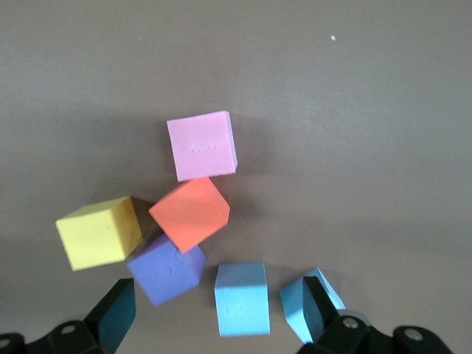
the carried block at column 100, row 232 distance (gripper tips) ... 20.0 cm
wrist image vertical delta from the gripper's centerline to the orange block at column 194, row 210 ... up by 1.0 cm
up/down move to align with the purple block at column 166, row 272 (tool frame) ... down by 6.3 cm
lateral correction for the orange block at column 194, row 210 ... left
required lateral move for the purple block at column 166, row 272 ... left
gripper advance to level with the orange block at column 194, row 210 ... 14.0 cm
